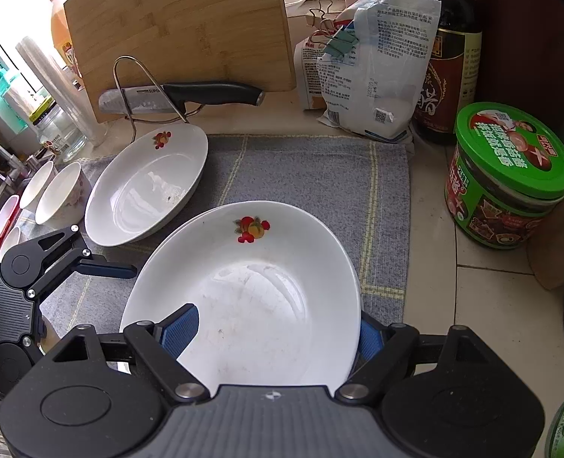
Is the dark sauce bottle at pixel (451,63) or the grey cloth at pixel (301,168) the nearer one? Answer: The dark sauce bottle.
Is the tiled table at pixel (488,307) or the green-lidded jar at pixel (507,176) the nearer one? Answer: The green-lidded jar.
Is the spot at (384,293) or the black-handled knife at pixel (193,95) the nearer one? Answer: The spot at (384,293).
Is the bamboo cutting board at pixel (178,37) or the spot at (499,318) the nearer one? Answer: The spot at (499,318).
